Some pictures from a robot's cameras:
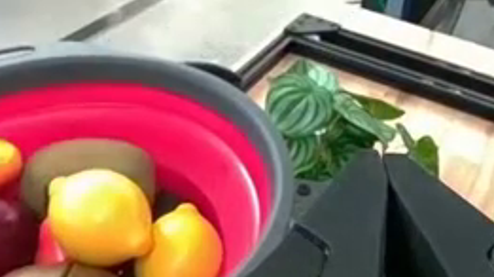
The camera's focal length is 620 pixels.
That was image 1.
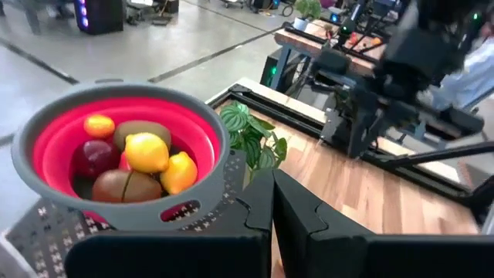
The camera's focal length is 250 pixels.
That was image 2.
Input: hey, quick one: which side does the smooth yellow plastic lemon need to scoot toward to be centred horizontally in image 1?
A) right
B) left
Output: A) right
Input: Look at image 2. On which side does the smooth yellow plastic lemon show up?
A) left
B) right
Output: A) left
